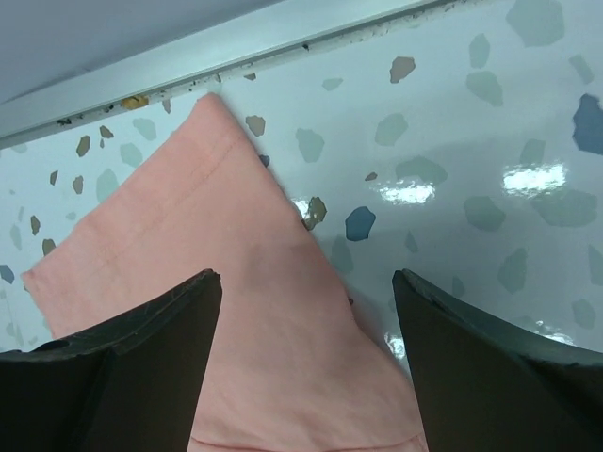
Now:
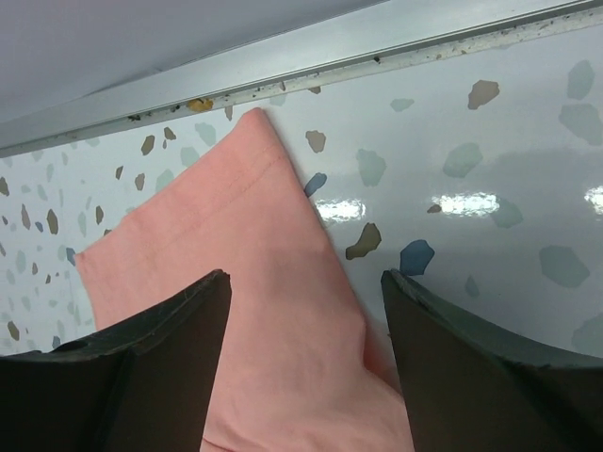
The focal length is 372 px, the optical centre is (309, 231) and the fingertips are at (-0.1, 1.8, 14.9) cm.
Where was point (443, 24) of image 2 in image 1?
[363, 11]
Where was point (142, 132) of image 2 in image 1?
[76, 133]
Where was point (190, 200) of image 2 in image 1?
[150, 195]
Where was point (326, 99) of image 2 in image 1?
[262, 84]
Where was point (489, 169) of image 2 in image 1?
[415, 136]
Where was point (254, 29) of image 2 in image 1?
[184, 25]
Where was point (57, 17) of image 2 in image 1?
out of view
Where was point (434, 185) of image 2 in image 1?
[369, 155]
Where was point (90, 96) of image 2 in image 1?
[11, 102]
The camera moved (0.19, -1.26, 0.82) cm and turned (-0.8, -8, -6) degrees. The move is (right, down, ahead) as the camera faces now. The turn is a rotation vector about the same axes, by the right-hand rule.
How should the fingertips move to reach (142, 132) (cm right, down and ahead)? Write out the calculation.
Match in image 1: (76, 133)
Lens distortion: small
Corrected for the turn = (76, 133) rotated by (0.8, 8, 6) degrees = (153, 115)
Shift in y = 115 - 132 = -17 px
Pixels from centre = 115 - 231 = -116 px
Depth = (focal length * move down - pixels from centre * move ahead) / shift = (372 * (-1.26) - (-116) * 0.82) / (-17) = (-468.72 - (-95.12)) / (-17) = -373.6 / (-17) = 22.0 cm
Right of the camera = (x - centre x) * depth / focal length = (142 - 309) * 22.0 / 372 = -9.9 cm
Down from the camera = (y - centre y) * depth / focal length = (132 - 231) * 22.0 / 372 = -5.9 cm
Offset = (right, down, depth) - fingertips = (-9.9, -5.9, 22.0) - (-0.1, 1.8, 14.9) = (-9.8, -7.7, 7.1) cm
Between the fingers? no
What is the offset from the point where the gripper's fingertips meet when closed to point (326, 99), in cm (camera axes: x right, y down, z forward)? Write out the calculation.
Match in image 1: (262, 84)
Lens distortion: small
Corrected for the turn = (262, 84) rotated by (0.8, 8, 6) degrees = (330, 77)
Shift in y = 77 - 99 = -22 px
Pixels from centre = 77 - 231 = -154 px
Depth = (focal length * move down - pixels from centre * move ahead) / shift = (372 * (-1.26) - (-154) * 0.82) / (-22) = (-468.72 - (-126.28)) / (-22) = -342.44 / (-22) = 15.6 cm
Right of the camera = (x - centre x) * depth / focal length = (326 - 309) * 15.6 / 372 = 0.7 cm
Down from the camera = (y - centre y) * depth / focal length = (99 - 231) * 15.6 / 372 = -5.5 cm
Offset = (right, down, depth) - fingertips = (0.7, -5.5, 15.6) - (-0.1, 1.8, 14.9) = (0.8, -7.3, 0.7) cm
Between the fingers? no
